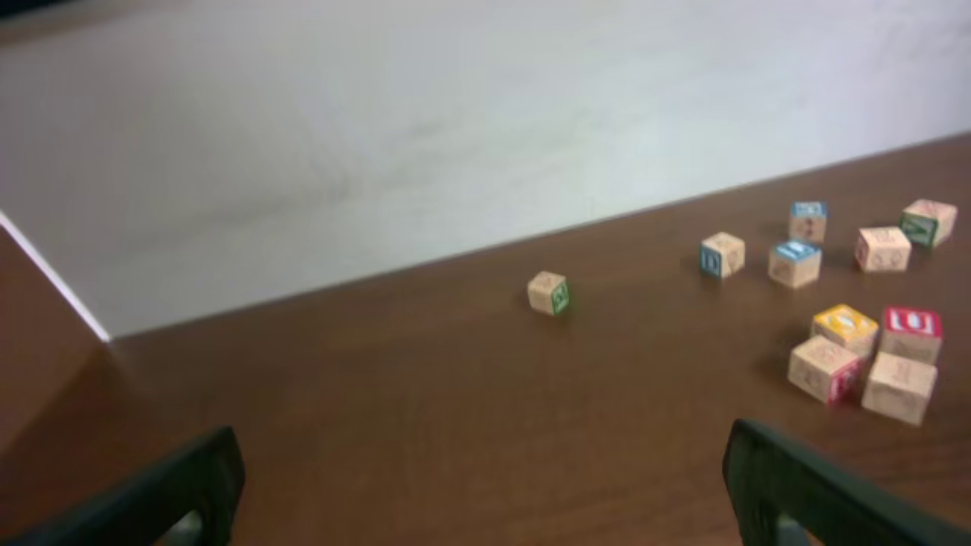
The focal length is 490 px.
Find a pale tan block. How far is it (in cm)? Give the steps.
Position in the image: (901, 379)
Opposite edges: (889, 416), (908, 360)
Apparent span = sqrt((908 - 889)**2 + (416 - 360)**2) = 59 px
Real span ~ 4.0 cm
Distance from the camera = focal length * real span / apparent span = 490 * 4.0 / 59 = 33.2 cm
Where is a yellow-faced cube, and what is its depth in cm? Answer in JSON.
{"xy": [841, 323], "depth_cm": 37.1}
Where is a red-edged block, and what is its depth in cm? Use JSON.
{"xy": [912, 342], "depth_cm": 34.9}
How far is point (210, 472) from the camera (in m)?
0.08
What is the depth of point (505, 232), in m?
0.65
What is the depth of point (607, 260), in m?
0.57
